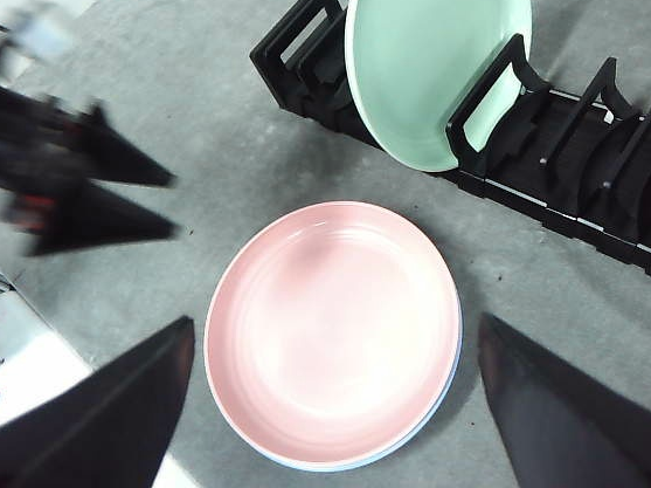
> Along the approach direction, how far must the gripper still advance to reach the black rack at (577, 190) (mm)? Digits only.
264
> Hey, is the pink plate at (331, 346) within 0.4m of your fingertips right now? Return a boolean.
True
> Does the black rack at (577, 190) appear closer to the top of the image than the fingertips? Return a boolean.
True
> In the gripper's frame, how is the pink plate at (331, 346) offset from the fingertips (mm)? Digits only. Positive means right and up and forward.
[-3, -180, +240]
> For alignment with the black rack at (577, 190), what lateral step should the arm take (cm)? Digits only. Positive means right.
+17.9
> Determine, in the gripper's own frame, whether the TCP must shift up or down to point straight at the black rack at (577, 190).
down
